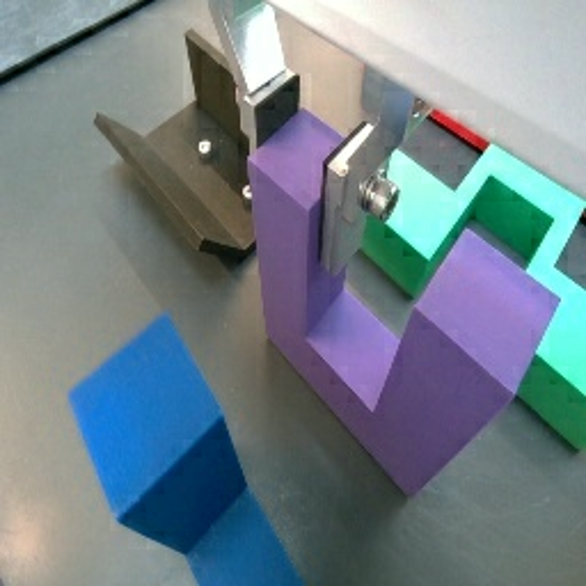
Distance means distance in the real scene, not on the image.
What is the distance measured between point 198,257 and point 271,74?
0.130m

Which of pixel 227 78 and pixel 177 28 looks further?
pixel 177 28

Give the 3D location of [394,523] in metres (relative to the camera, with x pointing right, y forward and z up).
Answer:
(0.052, 0.172, -0.084)

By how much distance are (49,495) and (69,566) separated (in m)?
0.030

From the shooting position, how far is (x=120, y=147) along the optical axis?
0.760 ft

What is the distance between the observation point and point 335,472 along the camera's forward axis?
0.596 ft

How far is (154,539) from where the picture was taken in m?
0.104

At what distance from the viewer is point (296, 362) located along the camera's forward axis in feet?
0.646

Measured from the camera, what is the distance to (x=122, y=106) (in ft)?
1.010

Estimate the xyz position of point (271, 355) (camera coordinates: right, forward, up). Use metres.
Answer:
(-0.009, 0.209, -0.028)

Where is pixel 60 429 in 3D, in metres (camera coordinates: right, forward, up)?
(-0.123, 0.193, -0.056)

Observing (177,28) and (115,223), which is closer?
(115,223)

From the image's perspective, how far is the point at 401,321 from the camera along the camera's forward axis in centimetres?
21.6

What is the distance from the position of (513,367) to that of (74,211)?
0.276 meters

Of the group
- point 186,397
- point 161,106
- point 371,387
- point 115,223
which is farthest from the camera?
point 161,106

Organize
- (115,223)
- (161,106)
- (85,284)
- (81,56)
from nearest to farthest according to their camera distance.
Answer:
(85,284)
(115,223)
(161,106)
(81,56)

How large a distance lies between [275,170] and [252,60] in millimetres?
29

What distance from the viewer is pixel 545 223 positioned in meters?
0.213

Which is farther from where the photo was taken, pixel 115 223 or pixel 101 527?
pixel 115 223

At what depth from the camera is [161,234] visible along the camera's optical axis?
0.248 meters

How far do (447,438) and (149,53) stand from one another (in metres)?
0.356

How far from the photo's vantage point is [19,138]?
0.959 feet

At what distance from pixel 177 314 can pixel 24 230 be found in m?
0.131
